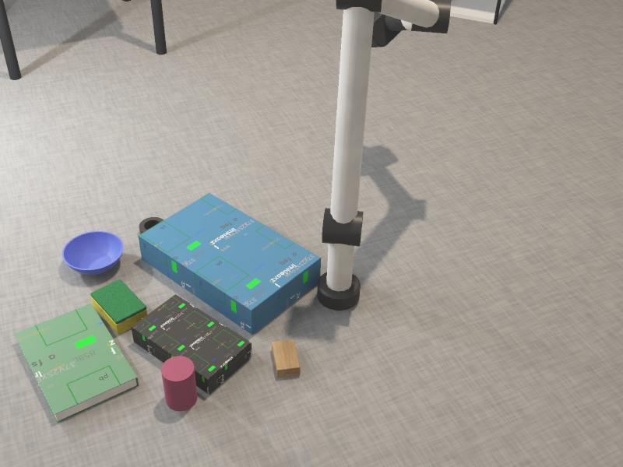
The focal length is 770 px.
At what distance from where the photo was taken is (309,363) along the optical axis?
1255 millimetres

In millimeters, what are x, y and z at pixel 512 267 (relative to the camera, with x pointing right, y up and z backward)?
(376, -64, -1448)

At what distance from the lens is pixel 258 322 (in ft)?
4.252

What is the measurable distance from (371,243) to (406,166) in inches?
10.95

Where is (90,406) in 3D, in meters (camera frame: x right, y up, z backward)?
(-0.336, -0.264, -1.176)

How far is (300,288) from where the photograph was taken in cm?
135.7

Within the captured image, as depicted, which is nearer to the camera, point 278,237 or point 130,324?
point 130,324

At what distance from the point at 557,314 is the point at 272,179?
647 millimetres

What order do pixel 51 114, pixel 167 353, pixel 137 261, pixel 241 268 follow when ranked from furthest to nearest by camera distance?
pixel 51 114, pixel 137 261, pixel 241 268, pixel 167 353

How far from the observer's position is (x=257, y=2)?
2.359 metres

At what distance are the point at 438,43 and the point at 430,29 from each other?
85.9 centimetres

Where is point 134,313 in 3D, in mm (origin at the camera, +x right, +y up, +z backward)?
(-296, -133, -1289)

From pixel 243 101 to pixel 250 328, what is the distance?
0.777 m

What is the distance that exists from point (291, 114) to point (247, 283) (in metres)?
0.661

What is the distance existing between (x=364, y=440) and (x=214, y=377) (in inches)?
9.76

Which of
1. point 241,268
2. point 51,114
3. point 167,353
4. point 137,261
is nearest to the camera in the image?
point 167,353

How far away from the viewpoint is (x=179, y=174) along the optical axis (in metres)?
1.652

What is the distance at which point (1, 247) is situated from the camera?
4.780 feet

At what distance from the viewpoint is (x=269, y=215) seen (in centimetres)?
155.0

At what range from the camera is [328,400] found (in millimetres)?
1198

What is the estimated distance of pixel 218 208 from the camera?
4.819ft
